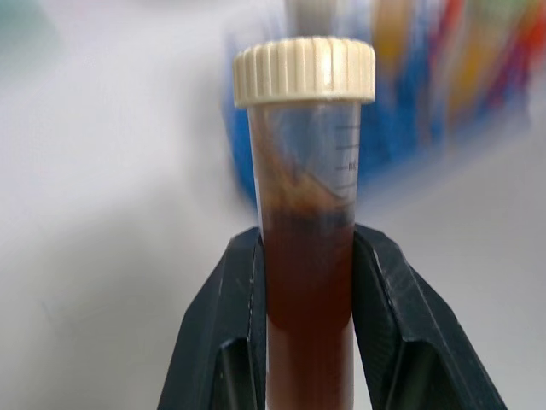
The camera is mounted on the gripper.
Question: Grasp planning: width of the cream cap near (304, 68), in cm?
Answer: Close to 1.2 cm.

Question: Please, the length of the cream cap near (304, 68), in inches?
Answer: Roughly 1.2 in at its longest.

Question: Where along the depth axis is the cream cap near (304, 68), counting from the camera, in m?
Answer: Depth: 0.067 m.

